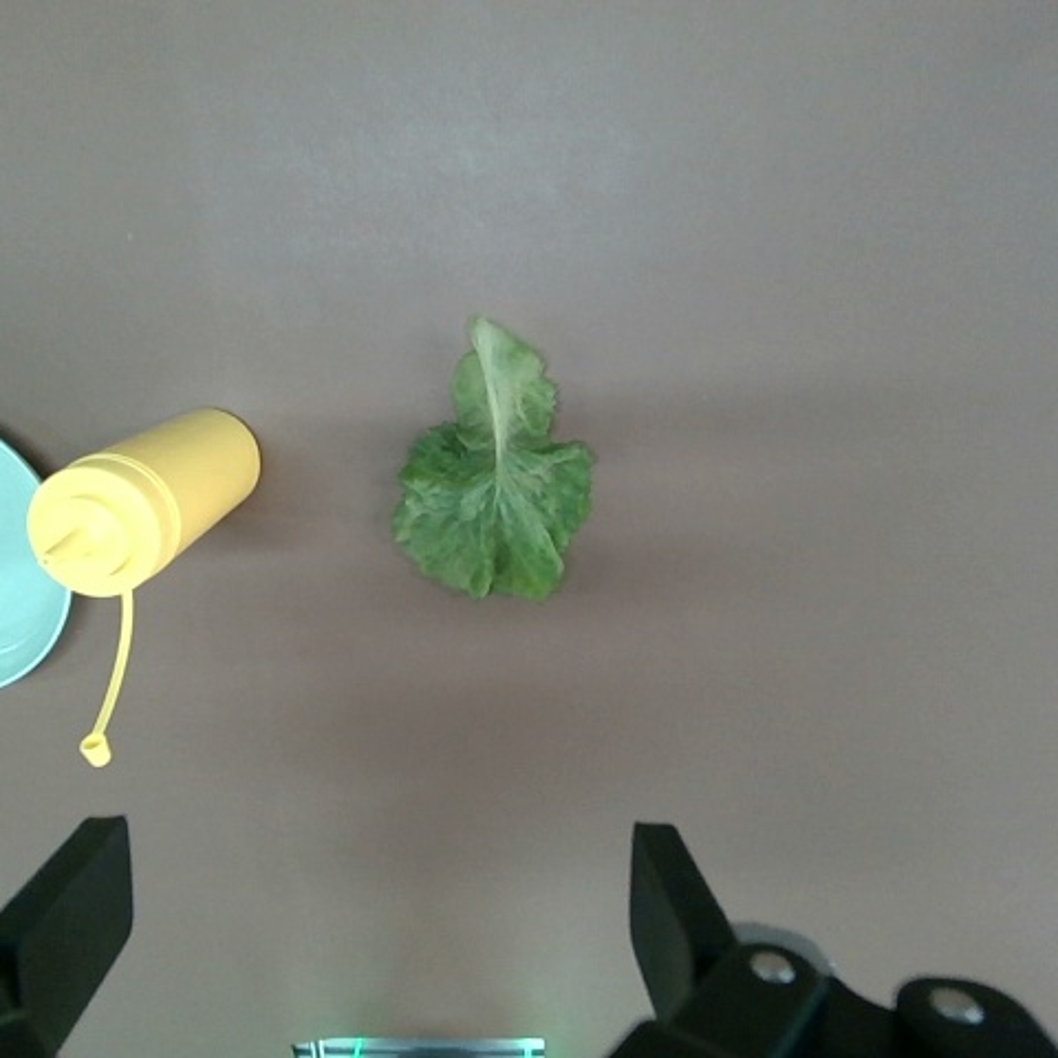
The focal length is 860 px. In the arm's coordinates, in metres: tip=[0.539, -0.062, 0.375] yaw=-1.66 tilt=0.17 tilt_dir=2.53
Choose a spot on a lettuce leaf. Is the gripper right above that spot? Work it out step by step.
Lettuce leaf: pixel (497, 494)
Spot straight below the gripper: (473, 474)
Offset right in the image ≈ 0.015 m
Offset up in the image ≈ -0.012 m
Image right, in the arm's axes = (cos(yaw), sin(yaw)) = (cos(-1.66), sin(-1.66)) = (-0.089, -0.996)
Image up, in the arm's axes = (-sin(yaw), cos(yaw)) = (0.996, -0.089)
Move = offset right · image right + offset up · image up = 0.015 · (-0.089, -0.996) + (-0.012) · (0.996, -0.089) = (-0.013, -0.014) m
Goal = tip + move = (0.539, -0.062) + (-0.013, -0.014) = (0.526, -0.076) m
Length of the move = √((-0.013)² + (-0.014)²) = 0.019 m
Lined up (within 0.02 m)? 0.019 < 0.02, so yes
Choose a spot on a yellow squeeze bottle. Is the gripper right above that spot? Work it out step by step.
Yellow squeeze bottle: pixel (128, 505)
Spot straight below the gripper: (473, 474)
Offset right in the image ≈ -0.146 m
Offset up in the image ≈ 0.016 m (as if seen from straight overhead; perspective puts the point's pixel below the landing spot)
Image right, in the arm's axes = (cos(yaw), sin(yaw)) = (cos(-1.66), sin(-1.66)) = (-0.089, -0.996)
Image up, in the arm's axes = (-sin(yaw), cos(yaw)) = (0.996, -0.089)
Move = offset right · image right + offset up · image up = -0.146 · (-0.089, -0.996) + 0.016 · (0.996, -0.089) = (0.029, 0.144) m
Goal = tip + move = (0.539, -0.062) + (0.029, 0.144) = (0.568, 0.082) m
Length of the move = √(0.029² + 0.144²) = 0.147 m
Lined up (within 0.02 m)? 0.147 ≥ 0.02, so no
